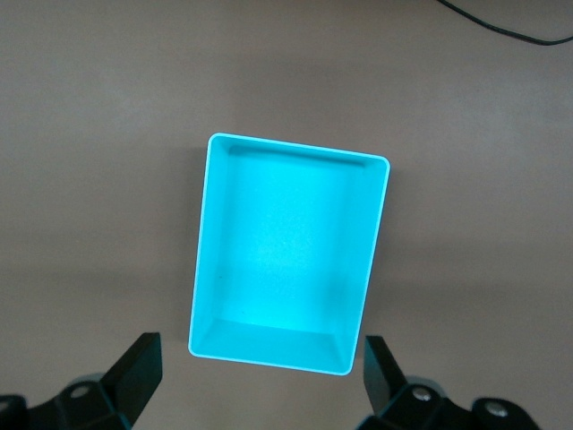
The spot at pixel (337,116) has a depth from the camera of 21.1 in.
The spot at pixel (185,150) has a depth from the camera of 21.4 in.
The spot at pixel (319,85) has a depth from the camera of 20.8 in.
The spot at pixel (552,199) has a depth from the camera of 21.7 in.
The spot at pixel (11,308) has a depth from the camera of 23.1 in.
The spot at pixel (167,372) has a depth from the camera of 23.6 in.
